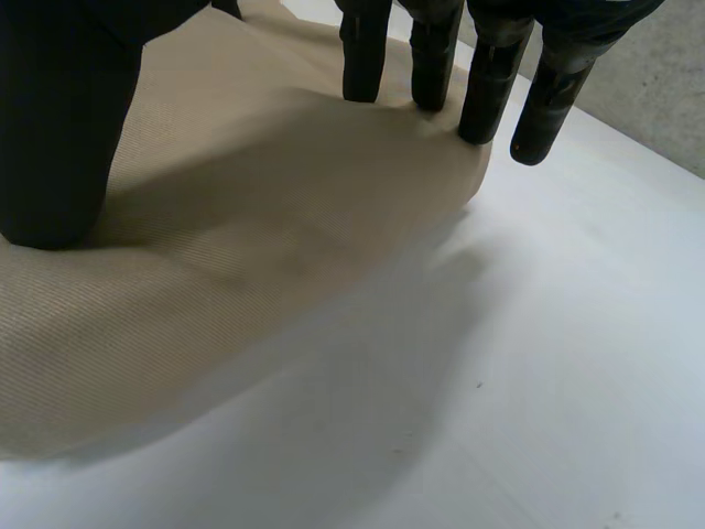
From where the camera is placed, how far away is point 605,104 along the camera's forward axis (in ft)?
1.764

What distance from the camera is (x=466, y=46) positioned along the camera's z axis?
2.028 ft

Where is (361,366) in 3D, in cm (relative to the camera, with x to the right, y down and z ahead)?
(0.7, 5.8, 24.0)

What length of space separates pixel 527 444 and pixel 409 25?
22.82 inches

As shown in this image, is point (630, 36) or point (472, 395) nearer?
point (472, 395)

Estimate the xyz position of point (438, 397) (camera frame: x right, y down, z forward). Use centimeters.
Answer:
(5.0, 7.5, 23.8)

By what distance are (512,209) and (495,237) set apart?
0.143 feet

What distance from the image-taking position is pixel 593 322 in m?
0.296

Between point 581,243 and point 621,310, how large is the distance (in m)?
0.066

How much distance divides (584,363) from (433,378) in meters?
0.104

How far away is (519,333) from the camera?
0.277 meters

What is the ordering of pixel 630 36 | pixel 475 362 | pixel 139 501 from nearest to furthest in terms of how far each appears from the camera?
pixel 139 501 < pixel 475 362 < pixel 630 36

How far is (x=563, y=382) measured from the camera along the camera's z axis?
25.9 cm

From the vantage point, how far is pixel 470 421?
233 mm

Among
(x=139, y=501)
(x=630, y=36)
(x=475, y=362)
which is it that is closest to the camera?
(x=139, y=501)

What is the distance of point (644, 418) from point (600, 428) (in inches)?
1.33

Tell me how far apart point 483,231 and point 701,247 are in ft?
0.726

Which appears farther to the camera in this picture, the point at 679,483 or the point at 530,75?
the point at 530,75

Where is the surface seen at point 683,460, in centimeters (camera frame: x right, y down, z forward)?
(18.7, 11.1, 24.0)

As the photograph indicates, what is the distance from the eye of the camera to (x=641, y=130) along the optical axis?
51.9 cm

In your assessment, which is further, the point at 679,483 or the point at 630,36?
the point at 630,36

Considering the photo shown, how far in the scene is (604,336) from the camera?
290mm

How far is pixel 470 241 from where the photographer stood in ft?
1.066
